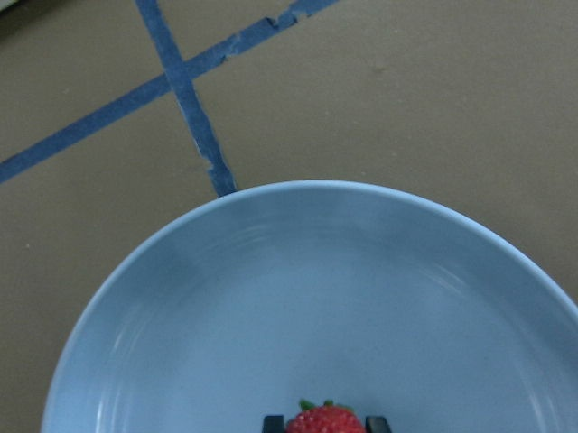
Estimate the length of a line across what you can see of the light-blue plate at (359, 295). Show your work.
Actual span ≈ 8.4 cm
Opposite edges: (310, 180), (310, 399)
Apparent span = 399 − 180 = 219 px
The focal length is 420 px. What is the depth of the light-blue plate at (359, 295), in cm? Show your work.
Distance = focal length × actual span / apparent span = 420 × 8.4 / 219 = 16.1 cm
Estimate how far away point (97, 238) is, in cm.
18.8
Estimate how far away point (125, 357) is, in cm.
16.7
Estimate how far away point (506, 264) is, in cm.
13.8
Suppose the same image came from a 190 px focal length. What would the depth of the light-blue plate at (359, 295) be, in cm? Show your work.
Distance = focal length × actual span / apparent span = 190 × 8.4 / 219 = 7.3 cm
